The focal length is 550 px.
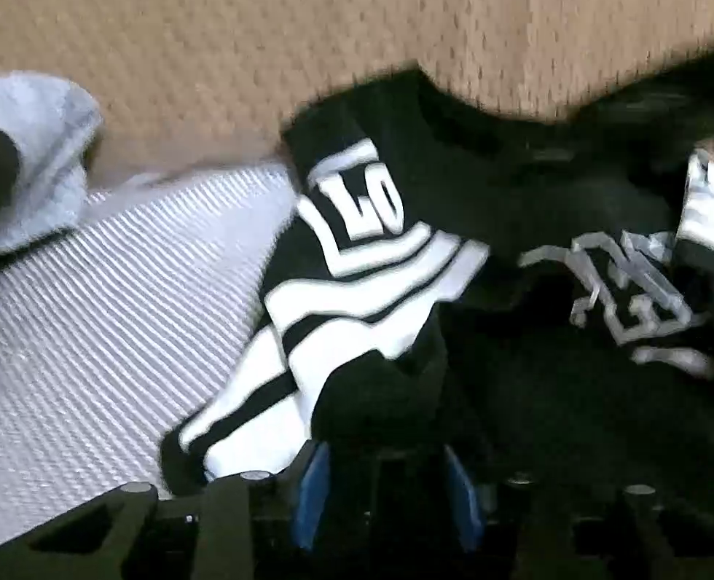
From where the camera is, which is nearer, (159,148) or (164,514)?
(164,514)

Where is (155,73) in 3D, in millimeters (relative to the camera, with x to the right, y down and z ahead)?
(-144, -155, 348)

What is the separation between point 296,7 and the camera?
34.8 cm

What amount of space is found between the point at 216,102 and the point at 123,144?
0.240 ft

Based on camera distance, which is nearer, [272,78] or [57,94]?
[57,94]

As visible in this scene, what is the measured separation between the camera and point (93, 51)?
330 mm

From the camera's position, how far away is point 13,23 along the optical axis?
0.30 meters

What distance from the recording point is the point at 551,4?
0.36 meters

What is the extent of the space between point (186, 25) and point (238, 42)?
0.04m

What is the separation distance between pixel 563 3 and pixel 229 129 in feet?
0.89

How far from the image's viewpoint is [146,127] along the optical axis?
1.173ft

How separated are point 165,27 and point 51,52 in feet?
0.29

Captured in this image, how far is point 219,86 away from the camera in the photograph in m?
0.36

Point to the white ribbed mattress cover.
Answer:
(51, 347)

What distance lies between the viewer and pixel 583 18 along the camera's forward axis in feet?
1.21

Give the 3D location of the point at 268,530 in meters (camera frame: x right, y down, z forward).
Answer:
(-0.015, 0.039, 0.083)

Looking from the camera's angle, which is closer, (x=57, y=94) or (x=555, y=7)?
(x=57, y=94)

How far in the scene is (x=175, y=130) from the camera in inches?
14.35
